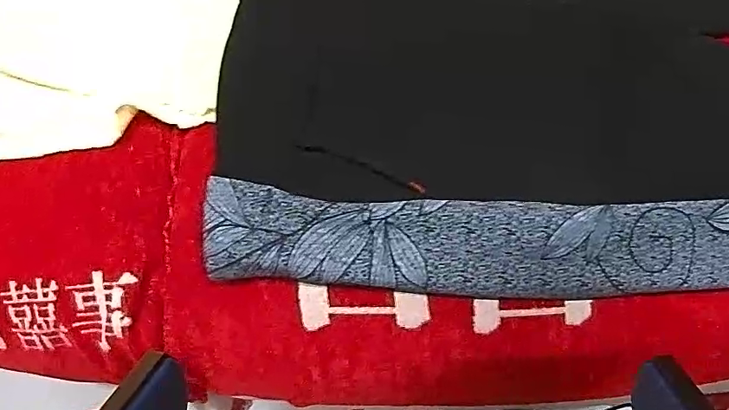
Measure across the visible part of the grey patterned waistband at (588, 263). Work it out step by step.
True size ≈ 5.8 cm
Edge pixels: (587, 297), (590, 205)
Size in the image = √((590 − 587)² + (297 − 205)²) = 92 px
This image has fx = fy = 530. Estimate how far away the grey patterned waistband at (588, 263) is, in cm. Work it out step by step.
Distance = focal length × true size ÷ size in the image = 530 × 5.8 ÷ 92 = 33.4 cm
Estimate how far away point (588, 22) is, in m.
0.35
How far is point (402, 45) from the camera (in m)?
0.35
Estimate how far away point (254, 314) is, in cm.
33.9
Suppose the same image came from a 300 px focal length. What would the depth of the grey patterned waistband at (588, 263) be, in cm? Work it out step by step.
Distance = focal length × true size ÷ size in the image = 300 × 5.8 ÷ 92 = 18.9 cm
